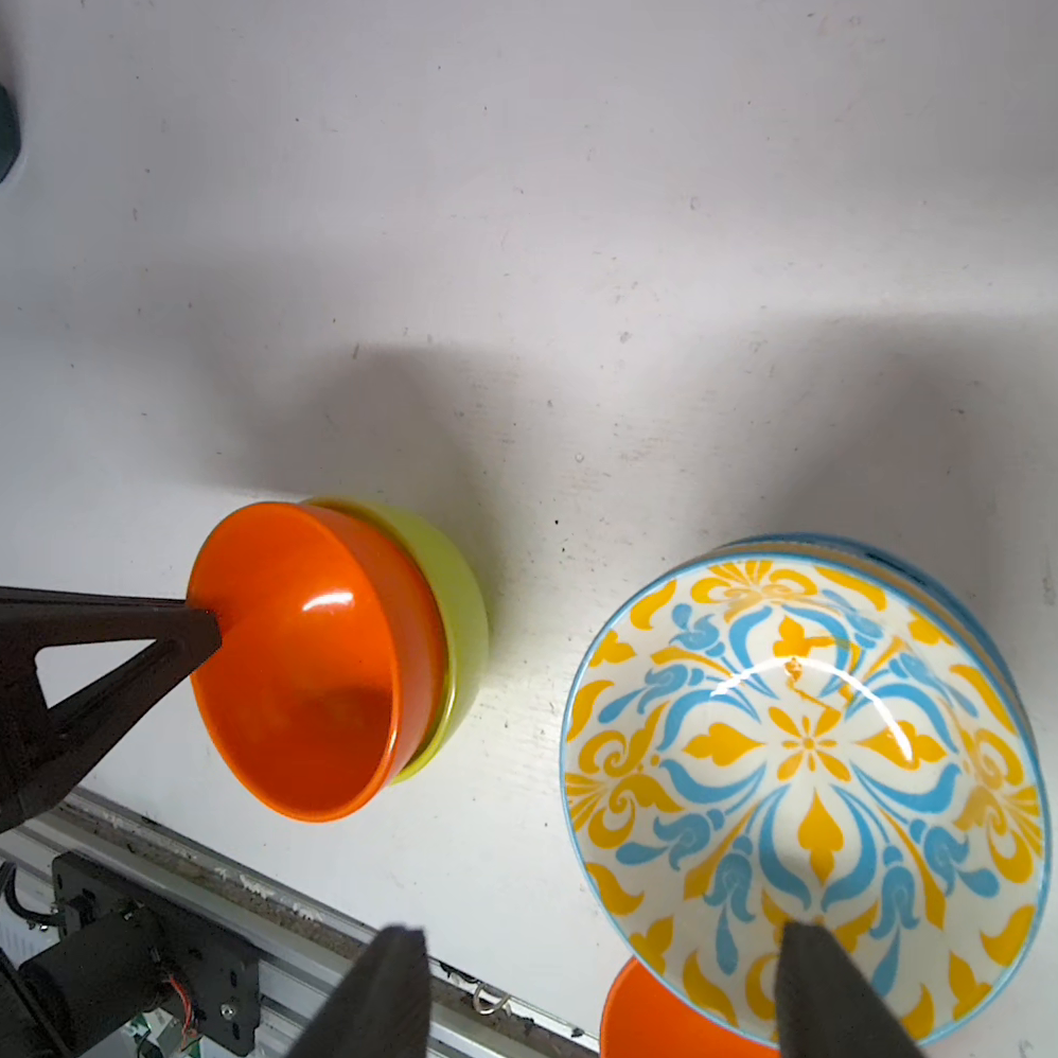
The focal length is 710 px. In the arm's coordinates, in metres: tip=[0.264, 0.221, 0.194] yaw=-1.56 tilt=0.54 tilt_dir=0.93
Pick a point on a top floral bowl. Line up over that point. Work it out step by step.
Top floral bowl: at (798, 743)
Where the gripper would land: (798, 676)
Error right in the picture ≈ 0.001 m
Error up in the picture ≈ -0.020 m
Picture right, in the arm's axes = (cos(yaw), sin(yaw)) = (cos(-1.56), sin(-1.56)) = (0.011, -1.000)
Picture up, in the arm's axes = (-sin(yaw), cos(yaw)) = (1.000, 0.011)
Move = error right × picture right + error up × picture up = 0.001 × (0.011, -1.000) + (-0.020) × (1.000, 0.011) = (-0.020, -0.001) m
Target = tip + move = (0.264, 0.221) + (-0.020, -0.001) = (0.244, 0.220) m
Length of the move = √((-0.020)² + (-0.001)²) = 0.02002 m
Lined up already (within 0.02 m)? 0.02002 ≥ 0.02, so no
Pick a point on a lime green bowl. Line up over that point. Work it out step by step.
Lime green bowl: at (452, 580)
Where the gripper would land: (798, 676)
Error right in the picture ≈ -0.135 m
Error up in the picture ≈ 0.015 m
Picture right, in the arm's axes = (cos(yaw), sin(yaw)) = (cos(-1.56), sin(-1.56)) = (0.011, -1.000)
Picture up, in the arm's axes = (-sin(yaw), cos(yaw)) = (1.000, 0.011)
Move = error right × picture right + error up × picture up = -0.135 × (0.011, -1.000) + 0.015 × (1.000, 0.011) = (0.014, 0.135) m
Target = tip + move = (0.264, 0.221) + (0.014, 0.135) = (0.278, 0.356) m
Length of the move = √(0.014² + 0.135²) = 0.136 m
Lined up already (within 0.02 m)? 0.136 ≥ 0.02, so no
